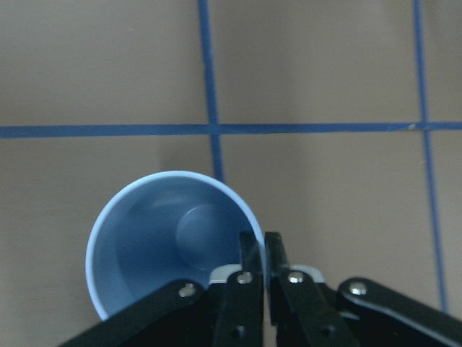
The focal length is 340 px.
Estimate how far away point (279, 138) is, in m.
0.297
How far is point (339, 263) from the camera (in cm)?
29.9
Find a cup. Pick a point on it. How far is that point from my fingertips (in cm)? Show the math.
Where the fingertips would meet: pixel (261, 254), depth ≈ 15.9 cm
Cup: pixel (172, 227), depth ≈ 23.8 cm
Ahead = object depth - fingertip depth = 23.8 - 15.9 = 7.9 cm
Right of the fingertips ≈ -5.7 cm
Down from the fingertips ≈ 0.0 cm
Total distance = sqrt(ahead^2 + right^2 + down^2) = sqrt(7.9^2 + (-5.7)^2 + 0.0^2) = 9.7 cm
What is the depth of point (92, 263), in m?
0.156
